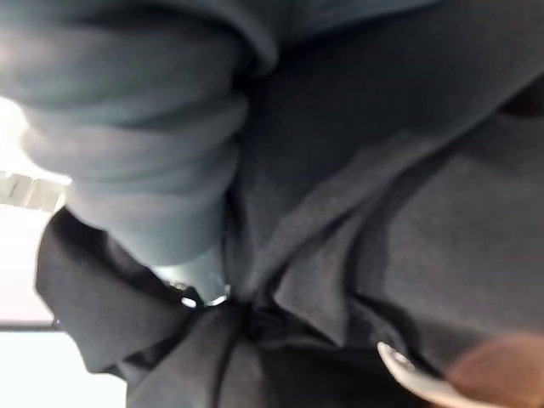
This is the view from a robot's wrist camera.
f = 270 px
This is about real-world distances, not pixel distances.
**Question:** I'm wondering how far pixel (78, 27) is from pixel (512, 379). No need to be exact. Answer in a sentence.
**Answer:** The Euclidean distance from pixel (512, 379) to pixel (78, 27) measures 21 centimeters.

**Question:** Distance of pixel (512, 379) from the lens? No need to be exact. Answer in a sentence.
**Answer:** Relative to the camera, pixel (512, 379) sits at a depth of 12 centimeters.

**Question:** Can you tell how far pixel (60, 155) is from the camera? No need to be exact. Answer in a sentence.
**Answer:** The range from the camera to pixel (60, 155) is 10 centimeters.

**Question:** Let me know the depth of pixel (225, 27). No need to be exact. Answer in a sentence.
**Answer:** The distance from the camera to pixel (225, 27) is 7 centimeters.

